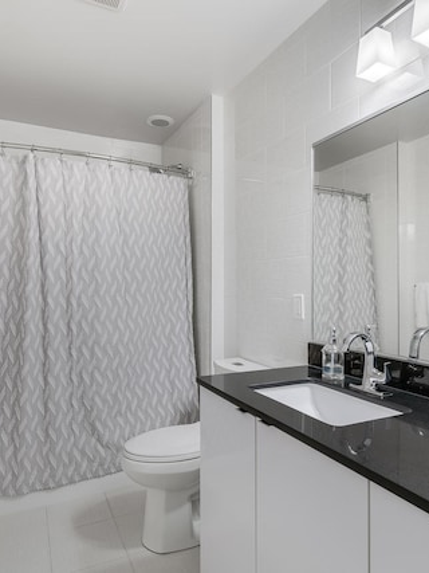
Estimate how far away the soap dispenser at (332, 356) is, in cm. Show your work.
Edges: (332, 327), (332, 383)
Actual size: about 21.3 cm
Apparent size = 383 - 327 = 56 px
Focal length: about 390 px
Distance = focal length * actual size / apparent size = 390 * 21.3 / 56 = 148.3 cm
